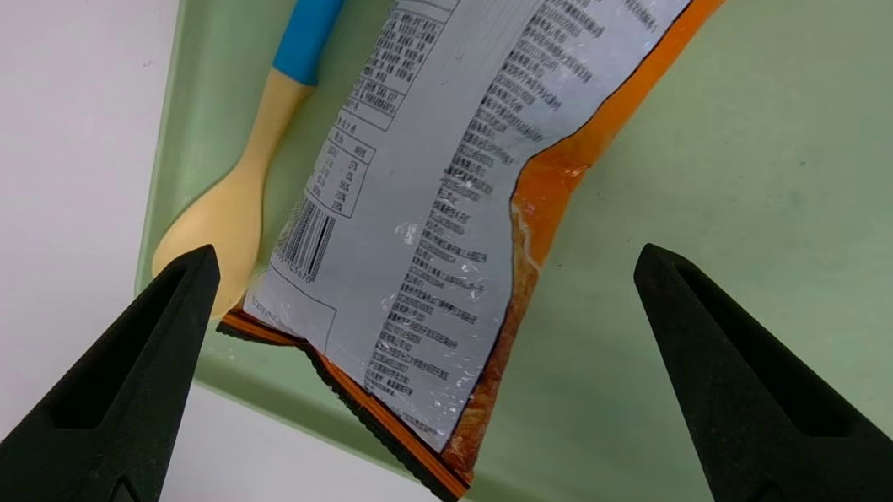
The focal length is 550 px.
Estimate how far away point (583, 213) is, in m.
0.181
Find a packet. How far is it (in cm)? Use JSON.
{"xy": [518, 64], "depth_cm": 12.4}
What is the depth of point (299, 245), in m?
0.156
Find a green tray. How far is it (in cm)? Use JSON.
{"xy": [750, 175], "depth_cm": 16.5}
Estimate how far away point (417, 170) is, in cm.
13.5
